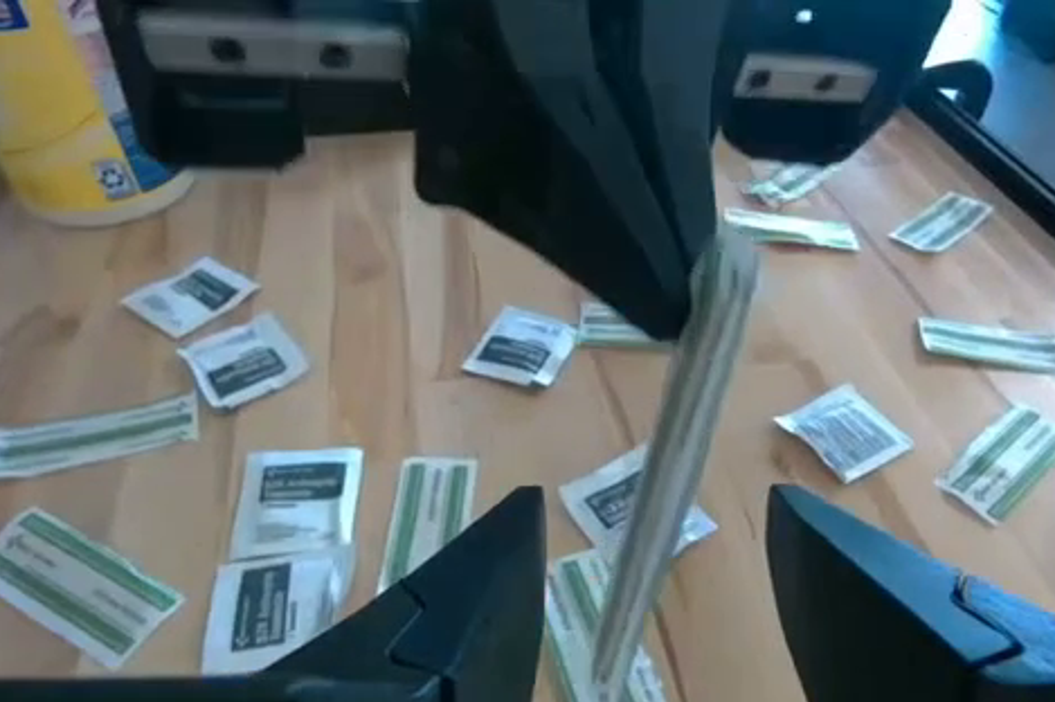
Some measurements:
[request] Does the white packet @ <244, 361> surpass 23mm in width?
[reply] Yes
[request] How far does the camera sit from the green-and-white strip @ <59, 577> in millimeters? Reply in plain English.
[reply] 297mm.
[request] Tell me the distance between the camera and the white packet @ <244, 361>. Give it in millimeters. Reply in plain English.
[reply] That's 387mm.
